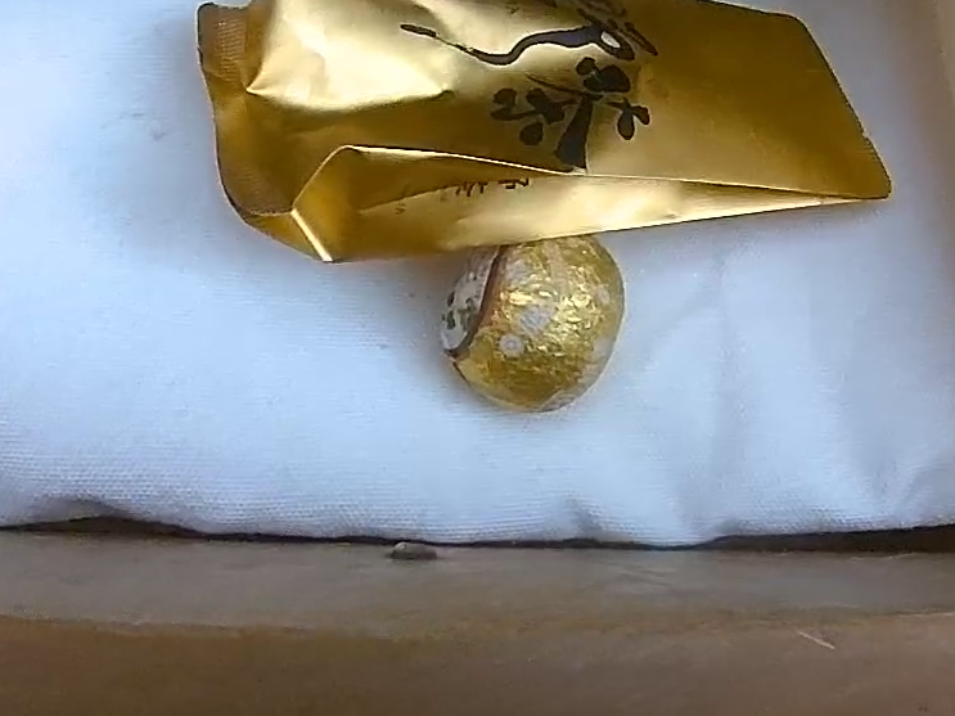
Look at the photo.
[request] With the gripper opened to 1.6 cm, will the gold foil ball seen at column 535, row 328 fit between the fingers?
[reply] No.
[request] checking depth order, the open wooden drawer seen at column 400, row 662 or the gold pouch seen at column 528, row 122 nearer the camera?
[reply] The open wooden drawer.
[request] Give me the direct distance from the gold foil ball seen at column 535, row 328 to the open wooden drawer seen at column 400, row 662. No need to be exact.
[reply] 11 cm.
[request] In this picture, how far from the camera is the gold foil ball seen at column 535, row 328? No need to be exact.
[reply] 17 cm.
